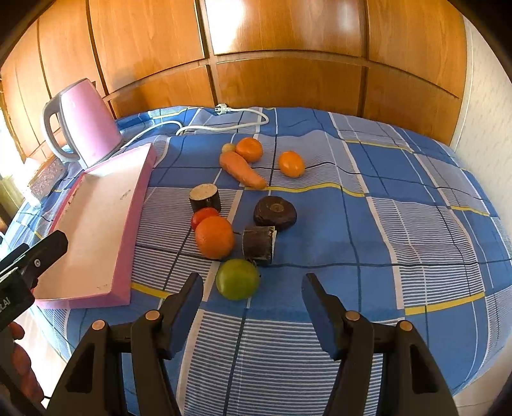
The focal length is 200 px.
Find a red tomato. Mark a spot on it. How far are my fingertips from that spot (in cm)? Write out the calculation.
Where the fingertips would meet: at (252, 277), depth ~ 12.9 cm
Red tomato: at (208, 211), depth ~ 19.7 cm
Forward = object depth - fingertip depth = 19.7 - 12.9 = 6.8 cm
Right of the fingertips ~ -4.4 cm
Down from the fingertips ~ -4.8 cm
Distance = sqrt(forward**2 + right**2 + down**2) = sqrt(6.8**2 + (-4.4)**2 + (-4.8)**2) = 9.4 cm
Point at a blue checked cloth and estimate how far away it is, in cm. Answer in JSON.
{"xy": [397, 230], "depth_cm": 17.9}
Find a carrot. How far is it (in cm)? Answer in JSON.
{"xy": [232, 162], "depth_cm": 25.9}
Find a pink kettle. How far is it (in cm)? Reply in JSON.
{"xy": [93, 136], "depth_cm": 32.6}
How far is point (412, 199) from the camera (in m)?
0.209
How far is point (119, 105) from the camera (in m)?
0.455
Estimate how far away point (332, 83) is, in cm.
36.7
